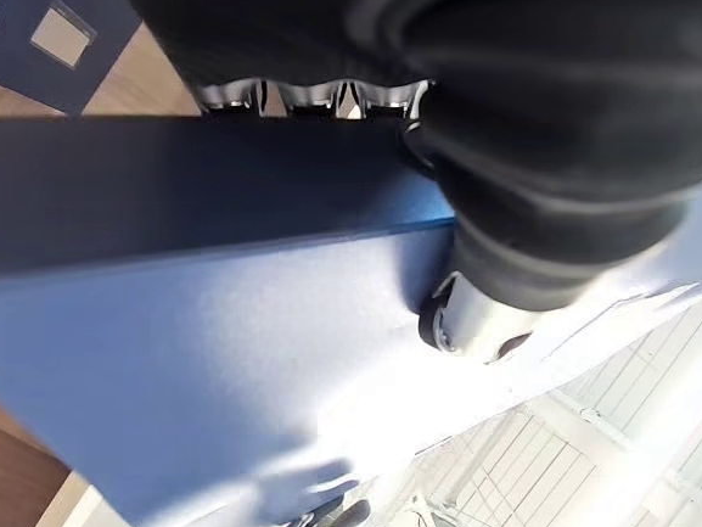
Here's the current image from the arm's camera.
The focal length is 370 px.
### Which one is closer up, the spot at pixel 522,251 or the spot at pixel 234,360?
the spot at pixel 522,251

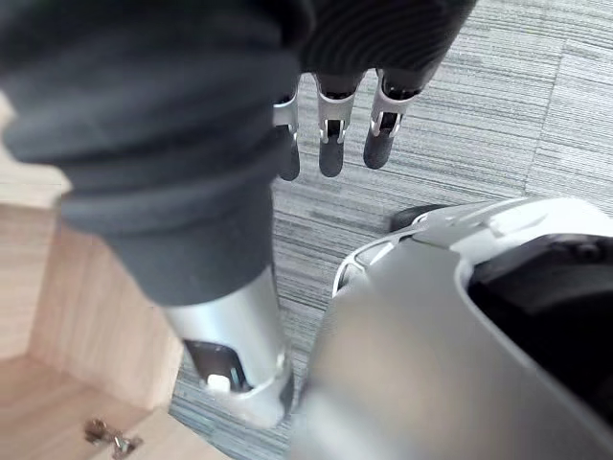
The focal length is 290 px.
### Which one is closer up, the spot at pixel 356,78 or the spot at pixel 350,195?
the spot at pixel 356,78

